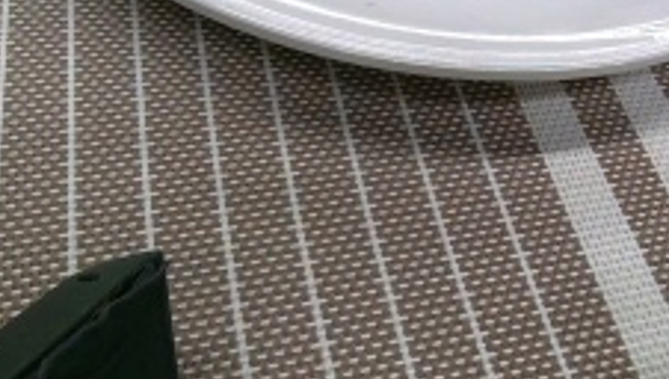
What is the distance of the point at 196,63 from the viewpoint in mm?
140

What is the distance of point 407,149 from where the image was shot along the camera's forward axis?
0.127 metres

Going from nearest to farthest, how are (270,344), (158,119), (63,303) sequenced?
1. (63,303)
2. (270,344)
3. (158,119)

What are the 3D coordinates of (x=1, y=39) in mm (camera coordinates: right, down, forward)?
(-67, -30, 143)

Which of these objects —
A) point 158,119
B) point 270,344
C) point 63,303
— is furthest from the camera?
point 158,119

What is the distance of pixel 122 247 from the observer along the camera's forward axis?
116 millimetres

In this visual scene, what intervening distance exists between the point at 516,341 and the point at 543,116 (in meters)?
0.051

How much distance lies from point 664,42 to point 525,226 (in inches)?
1.79

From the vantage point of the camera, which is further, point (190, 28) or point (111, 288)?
point (190, 28)

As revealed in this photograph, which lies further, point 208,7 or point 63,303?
point 208,7

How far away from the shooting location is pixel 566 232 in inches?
4.61

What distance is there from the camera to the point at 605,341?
0.343 ft

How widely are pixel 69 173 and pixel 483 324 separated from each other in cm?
8.0

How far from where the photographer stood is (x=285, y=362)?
104mm

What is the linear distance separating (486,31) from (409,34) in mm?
25

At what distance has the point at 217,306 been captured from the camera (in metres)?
0.109

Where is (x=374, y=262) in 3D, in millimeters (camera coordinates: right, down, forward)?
(7, 13, 114)

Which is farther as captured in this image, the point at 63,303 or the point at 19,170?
the point at 19,170

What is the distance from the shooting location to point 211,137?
0.129 meters

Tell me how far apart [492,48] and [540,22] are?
0.032m

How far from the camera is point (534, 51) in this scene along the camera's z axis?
118 mm

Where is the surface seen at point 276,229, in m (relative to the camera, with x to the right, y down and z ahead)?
(-0.010, 0.007, 0.118)

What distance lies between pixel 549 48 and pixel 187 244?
75 mm
